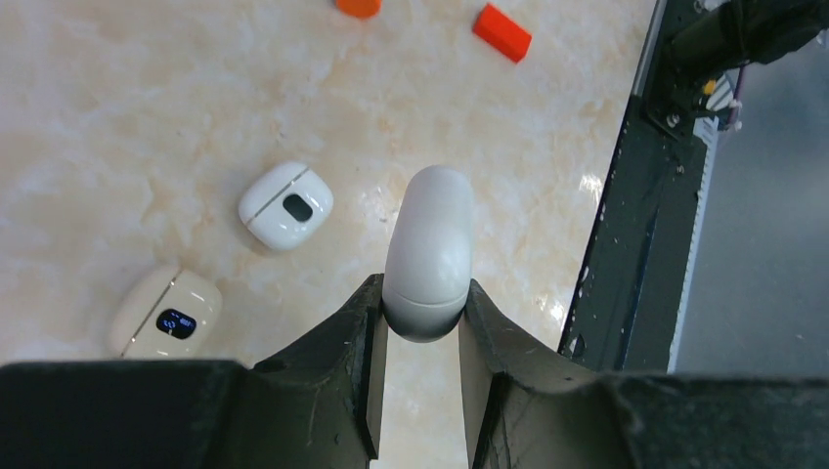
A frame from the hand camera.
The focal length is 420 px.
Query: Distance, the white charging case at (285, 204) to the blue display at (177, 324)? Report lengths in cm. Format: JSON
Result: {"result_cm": 8.6}
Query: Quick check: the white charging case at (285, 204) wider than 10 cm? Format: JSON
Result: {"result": false}
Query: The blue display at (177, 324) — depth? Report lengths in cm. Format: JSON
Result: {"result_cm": 21.9}
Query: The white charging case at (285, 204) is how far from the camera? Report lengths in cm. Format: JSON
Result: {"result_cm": 25.1}
